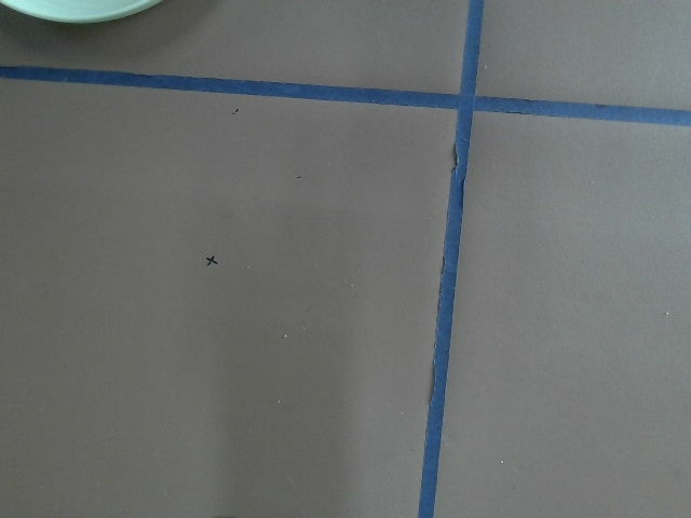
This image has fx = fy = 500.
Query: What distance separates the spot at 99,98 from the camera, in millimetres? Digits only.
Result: 361
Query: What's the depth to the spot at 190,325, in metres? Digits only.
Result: 0.355
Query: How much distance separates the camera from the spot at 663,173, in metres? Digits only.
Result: 0.332
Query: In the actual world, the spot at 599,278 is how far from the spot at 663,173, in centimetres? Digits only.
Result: 8.2
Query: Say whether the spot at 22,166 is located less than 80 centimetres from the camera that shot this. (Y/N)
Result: Y.
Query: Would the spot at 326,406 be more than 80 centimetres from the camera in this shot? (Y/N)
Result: N.
